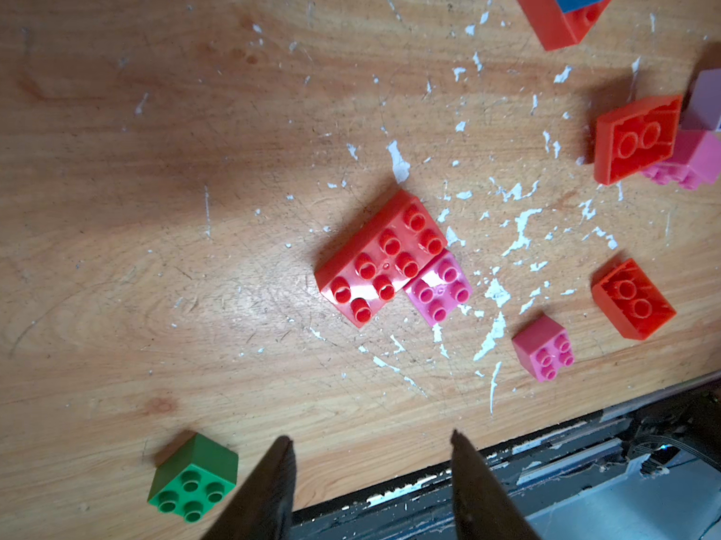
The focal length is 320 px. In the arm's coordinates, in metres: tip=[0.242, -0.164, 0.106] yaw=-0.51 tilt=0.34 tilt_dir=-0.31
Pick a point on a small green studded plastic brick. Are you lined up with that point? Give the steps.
Small green studded plastic brick: pixel (195, 478)
Where the gripper would land: (314, 305)
Gap right in the image ≈ -0.072 m
Gap up in the image ≈ -0.076 m
Image right, in the arm's axes = (cos(yaw), sin(yaw)) = (cos(-0.51), sin(-0.51)) = (0.873, -0.488)
Image up, in the arm's axes = (-sin(yaw), cos(yaw)) = (0.488, 0.873)
Move = gap right · image right + gap up · image up = -0.072 · (0.873, -0.488) + (-0.076) · (0.488, 0.873) = (-0.100, -0.031) m
Goal = tip + move = (0.242, -0.164) + (-0.100, -0.031) = (0.142, -0.195) m
Distance to move = √((-0.100)² + (-0.031)²) = 0.105 m
Lined up (within 0.02 m)? 0.105 ≥ 0.02, so no
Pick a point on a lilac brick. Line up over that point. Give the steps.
Lilac brick: pixel (439, 289)
Where the gripper would land: (314, 305)
Gap right in the image ≈ 0.065 m
Gap up in the image ≈ 0.007 m
Image right, in the arm's axes = (cos(yaw), sin(yaw)) = (cos(-0.51), sin(-0.51)) = (0.873, -0.488)
Image up, in the arm's axes = (-sin(yaw), cos(yaw)) = (0.488, 0.873)
Move = gap right · image right + gap up · image up = 0.065 · (0.873, -0.488) + 0.007 · (0.488, 0.873) = (0.060, -0.026) m
Goal = tip + move = (0.242, -0.164) + (0.060, -0.026) = (0.302, -0.190) m
Distance to move = √(0.060² + (-0.026)²) = 0.065 m
Lined up before moving (within 0.02 m)? 0.065 ≥ 0.02, so no
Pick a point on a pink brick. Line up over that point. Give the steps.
Pink brick: pixel (542, 344)
Where the gripper would land: (314, 305)
Gap right in the image ≈ 0.152 m
Gap up in the image ≈ -0.046 m
Image right, in the arm's axes = (cos(yaw), sin(yaw)) = (cos(-0.51), sin(-0.51)) = (0.873, -0.488)
Image up, in the arm's axes = (-sin(yaw), cos(yaw)) = (0.488, 0.873)
Move = gap right · image right + gap up · image up = 0.152 · (0.873, -0.488) + (-0.046) · (0.488, 0.873) = (0.110, -0.114) m
Goal = tip + move = (0.242, -0.164) + (0.110, -0.114) = (0.352, -0.278) m
Distance to move = √(0.110² + (-0.114)²) = 0.158 m
Lined up before moving (within 0.02 m)? 0.158 ≥ 0.02, so no
